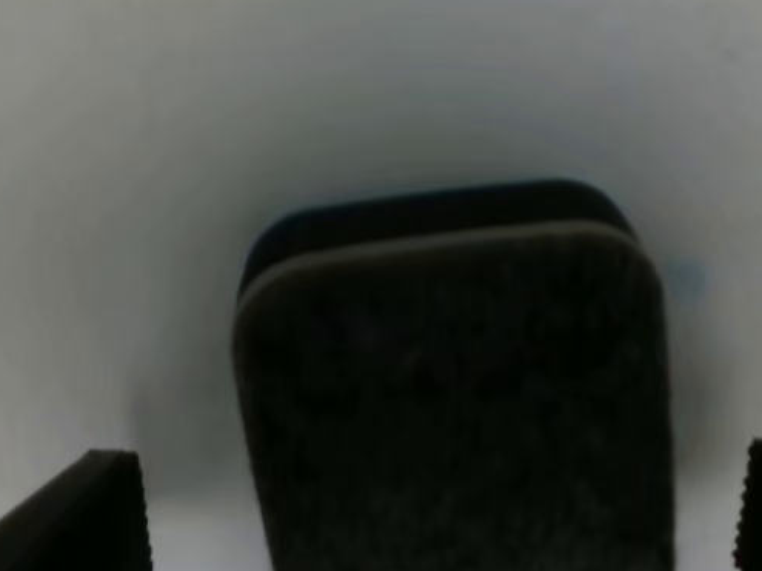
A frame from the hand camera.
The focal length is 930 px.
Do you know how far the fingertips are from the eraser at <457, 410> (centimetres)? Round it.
2 cm

